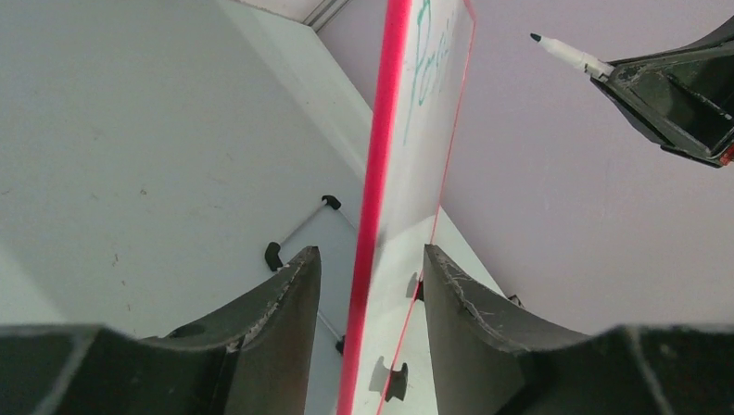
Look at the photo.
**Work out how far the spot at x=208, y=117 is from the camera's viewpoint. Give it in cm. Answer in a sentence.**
The spot at x=208, y=117 has a depth from the camera of 37.8 cm.

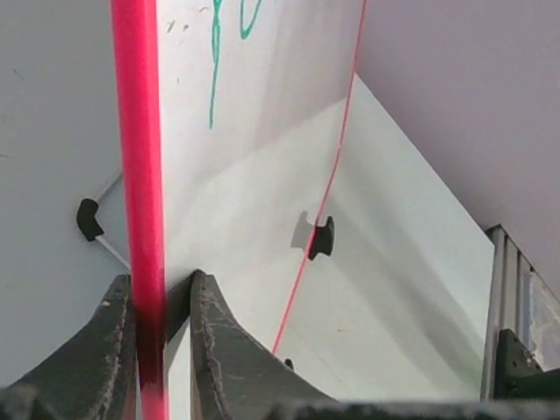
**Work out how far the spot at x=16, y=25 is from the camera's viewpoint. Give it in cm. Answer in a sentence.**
The spot at x=16, y=25 has a depth from the camera of 36.2 cm.

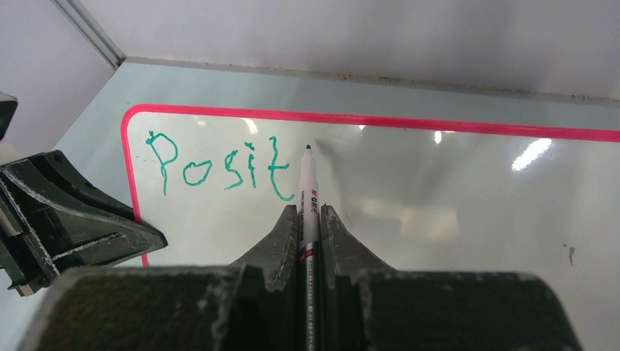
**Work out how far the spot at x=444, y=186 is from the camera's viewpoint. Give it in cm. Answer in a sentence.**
The spot at x=444, y=186 has a depth from the camera of 19.1 cm.

